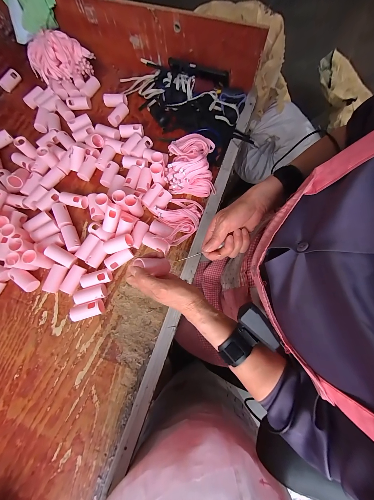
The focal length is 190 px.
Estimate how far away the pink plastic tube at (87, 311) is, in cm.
41.4
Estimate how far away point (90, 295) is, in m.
0.41
